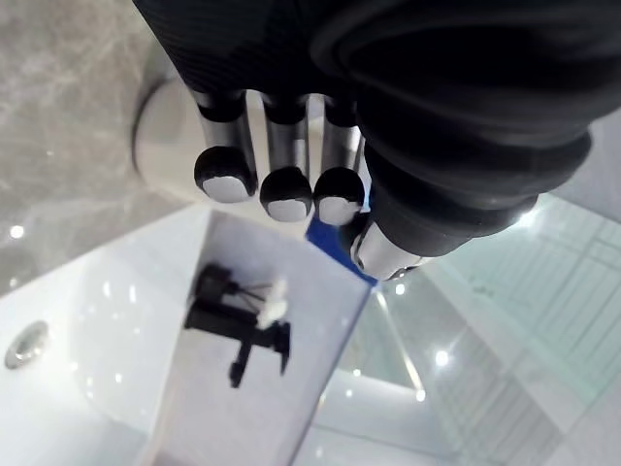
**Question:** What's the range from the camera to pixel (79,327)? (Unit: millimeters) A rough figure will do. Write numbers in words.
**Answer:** Three hundred seventy-three millimetres.

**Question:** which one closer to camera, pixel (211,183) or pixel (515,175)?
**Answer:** Pixel (515,175).

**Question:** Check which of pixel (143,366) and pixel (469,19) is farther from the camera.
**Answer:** Pixel (143,366).

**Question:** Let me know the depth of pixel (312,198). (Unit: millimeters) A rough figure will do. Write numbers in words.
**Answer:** One hundred eleven millimetres.

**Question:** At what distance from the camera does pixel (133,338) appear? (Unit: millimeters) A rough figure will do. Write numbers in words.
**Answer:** Four hundred four millimetres.

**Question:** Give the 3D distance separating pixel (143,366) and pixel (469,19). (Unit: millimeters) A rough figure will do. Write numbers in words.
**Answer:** Five hundred twenty-four millimetres.

